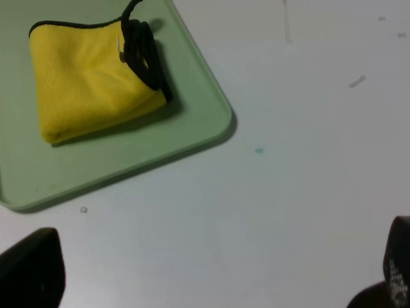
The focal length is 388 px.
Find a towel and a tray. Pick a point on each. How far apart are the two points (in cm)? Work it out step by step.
Towel: pixel (89, 79), depth: about 44.1 cm
Tray: pixel (191, 96), depth: about 47.0 cm
Gap in the image plane: about 11.5 cm
Depth gap = 47.0 - 44.1 = 2.9 cm
Straight-line distance = sqrt(gap in the image plane^2 + depth gap^2) = sqrt(11.5^2 + 2.9^2) = 11.9 cm
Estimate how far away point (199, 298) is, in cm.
34.8
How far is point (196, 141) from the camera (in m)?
0.435
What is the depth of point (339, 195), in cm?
39.0
